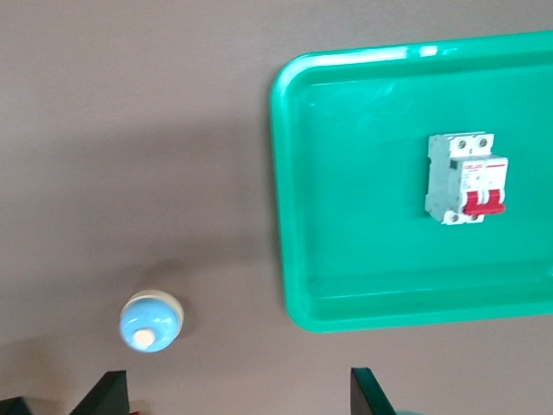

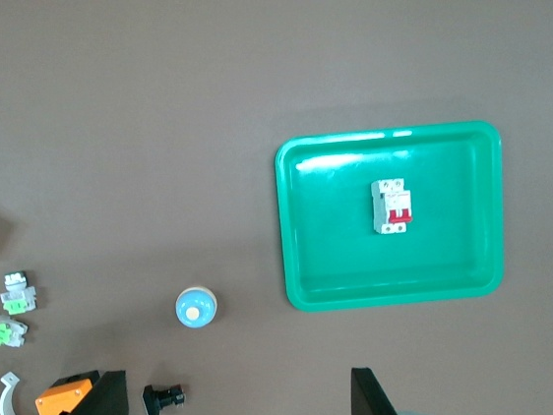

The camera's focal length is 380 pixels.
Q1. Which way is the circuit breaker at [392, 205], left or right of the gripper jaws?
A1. right

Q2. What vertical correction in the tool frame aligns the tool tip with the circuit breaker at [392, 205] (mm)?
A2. up: 62 millimetres

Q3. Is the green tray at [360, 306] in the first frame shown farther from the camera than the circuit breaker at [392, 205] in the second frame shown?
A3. nope

